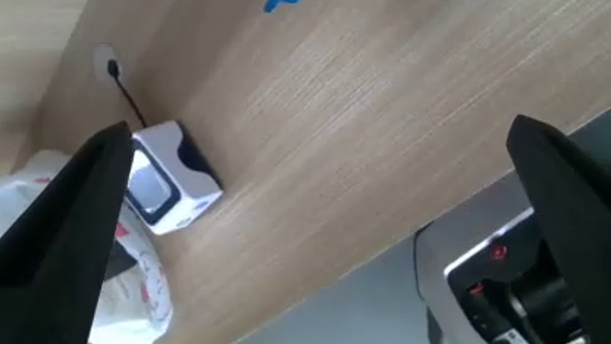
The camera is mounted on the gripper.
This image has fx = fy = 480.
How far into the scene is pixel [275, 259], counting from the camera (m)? About 0.551 m
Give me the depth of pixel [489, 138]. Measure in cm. About 40.2 cm
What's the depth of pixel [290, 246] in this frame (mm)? About 536 mm
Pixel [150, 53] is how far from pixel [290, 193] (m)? About 0.250 m
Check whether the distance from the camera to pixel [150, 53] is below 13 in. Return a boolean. False
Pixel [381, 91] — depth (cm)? About 43.6 cm
